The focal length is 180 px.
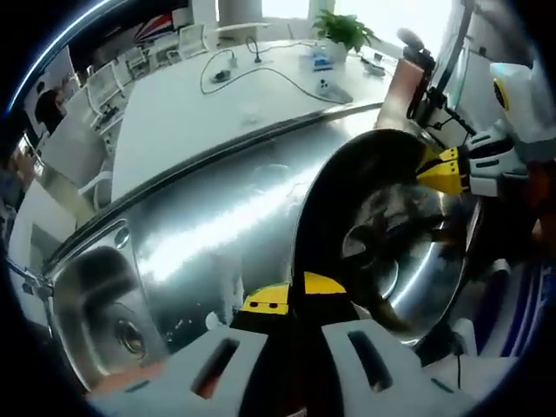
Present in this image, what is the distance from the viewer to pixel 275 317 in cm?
7.0

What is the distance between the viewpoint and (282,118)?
42.8 cm

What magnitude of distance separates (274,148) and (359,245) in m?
0.215

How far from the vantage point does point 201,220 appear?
0.235 metres

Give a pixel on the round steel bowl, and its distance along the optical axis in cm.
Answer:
[408, 252], 16.5 cm

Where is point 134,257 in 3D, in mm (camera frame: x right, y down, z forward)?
(-224, 87, 198)

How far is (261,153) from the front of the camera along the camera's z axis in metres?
0.300

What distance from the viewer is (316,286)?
3.61 inches

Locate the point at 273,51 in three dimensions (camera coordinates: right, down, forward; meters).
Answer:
(-0.062, -0.882, 0.834)

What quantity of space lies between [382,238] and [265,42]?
1.554m

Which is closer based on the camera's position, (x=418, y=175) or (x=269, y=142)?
(x=418, y=175)

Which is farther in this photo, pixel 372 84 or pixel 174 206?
pixel 372 84

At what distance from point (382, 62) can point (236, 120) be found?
4.695 feet

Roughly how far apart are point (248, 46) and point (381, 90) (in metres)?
0.952

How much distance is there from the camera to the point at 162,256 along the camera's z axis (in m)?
0.204

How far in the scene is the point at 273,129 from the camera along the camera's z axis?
12.66 inches

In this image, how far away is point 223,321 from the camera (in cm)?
17.1

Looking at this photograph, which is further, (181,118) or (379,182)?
(181,118)
